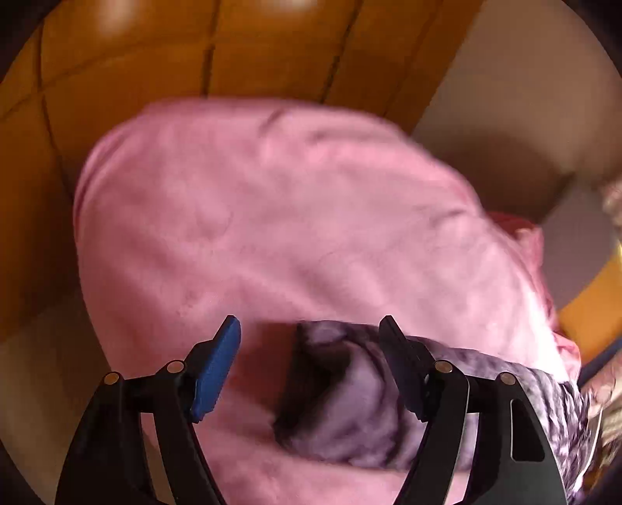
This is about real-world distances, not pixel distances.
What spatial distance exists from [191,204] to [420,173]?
38.9cm

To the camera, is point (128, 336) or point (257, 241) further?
point (257, 241)

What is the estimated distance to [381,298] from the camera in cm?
24.4

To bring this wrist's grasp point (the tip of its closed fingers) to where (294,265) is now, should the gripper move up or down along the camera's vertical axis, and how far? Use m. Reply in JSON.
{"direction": "up", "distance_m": 0.029}

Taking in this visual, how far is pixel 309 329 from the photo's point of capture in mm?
184

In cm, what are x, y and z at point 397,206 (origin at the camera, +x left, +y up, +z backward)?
(-12.9, 8.0, -33.6)

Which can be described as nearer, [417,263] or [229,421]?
[229,421]

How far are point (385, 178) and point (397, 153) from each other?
0.273 ft

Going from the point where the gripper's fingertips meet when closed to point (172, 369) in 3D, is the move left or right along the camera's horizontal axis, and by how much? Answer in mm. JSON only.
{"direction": "left", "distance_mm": 50}

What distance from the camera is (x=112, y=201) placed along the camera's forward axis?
0.206 metres

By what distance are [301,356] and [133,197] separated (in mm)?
253

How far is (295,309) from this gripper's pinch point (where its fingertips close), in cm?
8.2

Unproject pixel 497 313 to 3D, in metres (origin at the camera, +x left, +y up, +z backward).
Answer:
(-0.281, -0.081, -0.275)

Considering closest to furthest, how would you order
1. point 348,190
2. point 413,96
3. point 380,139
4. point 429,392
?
1. point 429,392
2. point 348,190
3. point 380,139
4. point 413,96

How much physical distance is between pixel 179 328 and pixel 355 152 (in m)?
0.350

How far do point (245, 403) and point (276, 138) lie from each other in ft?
1.090

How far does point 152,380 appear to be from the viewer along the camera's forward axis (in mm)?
63

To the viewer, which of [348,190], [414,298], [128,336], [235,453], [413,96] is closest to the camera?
[235,453]

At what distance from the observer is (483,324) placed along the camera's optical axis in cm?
26.2

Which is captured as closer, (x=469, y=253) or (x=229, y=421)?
(x=229, y=421)

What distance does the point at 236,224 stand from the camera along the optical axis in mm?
239

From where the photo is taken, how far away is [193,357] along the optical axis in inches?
3.07

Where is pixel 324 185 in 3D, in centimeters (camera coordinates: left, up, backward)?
(-1.7, 9.9, -31.1)

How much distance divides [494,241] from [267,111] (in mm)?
481

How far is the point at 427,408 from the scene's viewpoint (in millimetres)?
64

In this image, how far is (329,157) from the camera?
339 millimetres

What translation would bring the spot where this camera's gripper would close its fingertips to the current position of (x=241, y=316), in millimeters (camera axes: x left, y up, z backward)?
(58, -13, -61)
